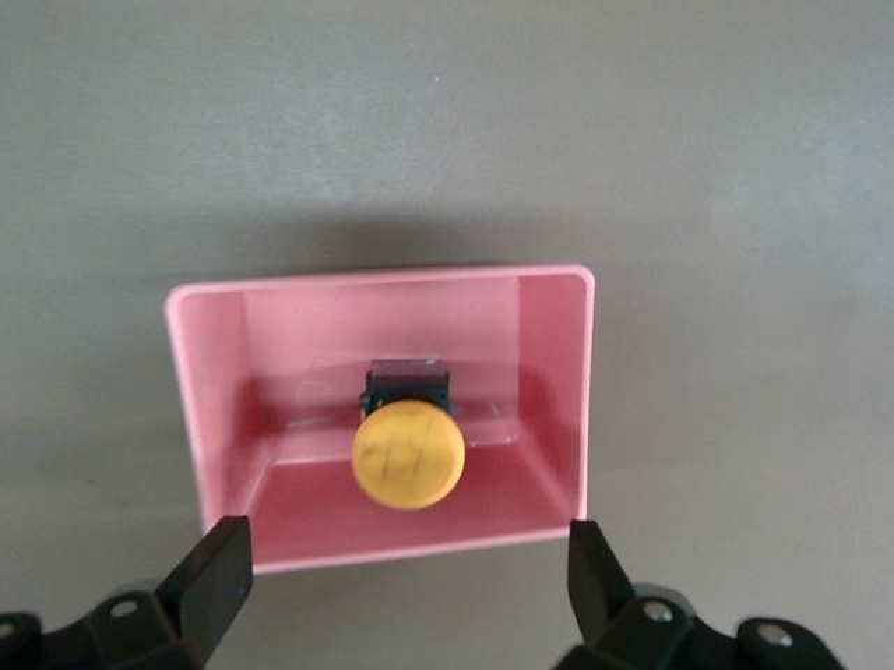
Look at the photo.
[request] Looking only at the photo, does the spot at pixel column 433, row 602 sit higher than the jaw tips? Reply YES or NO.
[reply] NO
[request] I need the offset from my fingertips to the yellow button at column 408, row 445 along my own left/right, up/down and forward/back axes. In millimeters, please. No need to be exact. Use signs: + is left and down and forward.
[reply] 3, -20, 23
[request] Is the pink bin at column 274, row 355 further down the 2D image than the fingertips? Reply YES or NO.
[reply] NO
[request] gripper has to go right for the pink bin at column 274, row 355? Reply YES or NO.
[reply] NO
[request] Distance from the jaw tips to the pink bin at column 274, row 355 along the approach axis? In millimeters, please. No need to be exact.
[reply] 92
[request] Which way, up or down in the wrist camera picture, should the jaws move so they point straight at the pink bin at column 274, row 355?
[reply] up
